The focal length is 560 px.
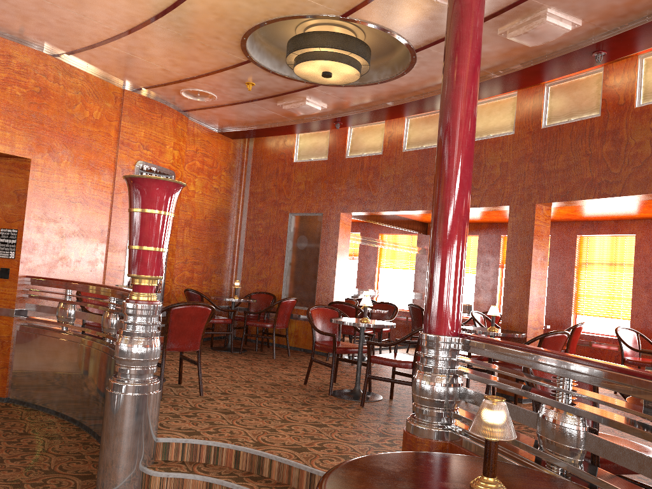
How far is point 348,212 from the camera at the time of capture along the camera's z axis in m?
8.02

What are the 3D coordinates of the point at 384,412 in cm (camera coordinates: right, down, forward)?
(50, 137, 481)

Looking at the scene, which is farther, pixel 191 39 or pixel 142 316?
pixel 191 39

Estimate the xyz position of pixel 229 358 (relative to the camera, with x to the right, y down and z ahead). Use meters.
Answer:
(-1.20, 1.33, 7.04)

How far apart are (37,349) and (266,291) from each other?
3.80 metres

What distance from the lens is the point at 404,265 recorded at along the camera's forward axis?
972 centimetres

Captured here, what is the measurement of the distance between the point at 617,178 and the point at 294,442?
3693 mm

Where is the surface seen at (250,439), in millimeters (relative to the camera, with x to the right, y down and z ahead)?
(-497, 1234, 3720)

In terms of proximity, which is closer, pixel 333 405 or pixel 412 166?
pixel 333 405

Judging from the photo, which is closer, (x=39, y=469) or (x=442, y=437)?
(x=442, y=437)

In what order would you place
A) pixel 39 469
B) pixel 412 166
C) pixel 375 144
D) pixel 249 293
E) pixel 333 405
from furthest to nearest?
1. pixel 249 293
2. pixel 375 144
3. pixel 412 166
4. pixel 333 405
5. pixel 39 469

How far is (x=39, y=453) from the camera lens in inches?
168

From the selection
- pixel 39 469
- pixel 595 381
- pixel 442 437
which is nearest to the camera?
pixel 595 381

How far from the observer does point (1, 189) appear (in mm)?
5769

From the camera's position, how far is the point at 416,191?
718 cm

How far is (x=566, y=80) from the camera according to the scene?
18.7ft

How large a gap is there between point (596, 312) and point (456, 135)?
613cm

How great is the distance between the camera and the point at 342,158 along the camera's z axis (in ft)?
26.7

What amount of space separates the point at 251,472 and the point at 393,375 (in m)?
2.20

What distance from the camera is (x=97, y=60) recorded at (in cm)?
603

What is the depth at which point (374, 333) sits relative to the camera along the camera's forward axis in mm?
7733

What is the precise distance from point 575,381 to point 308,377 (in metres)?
3.73

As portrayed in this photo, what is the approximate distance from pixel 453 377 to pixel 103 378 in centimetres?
310
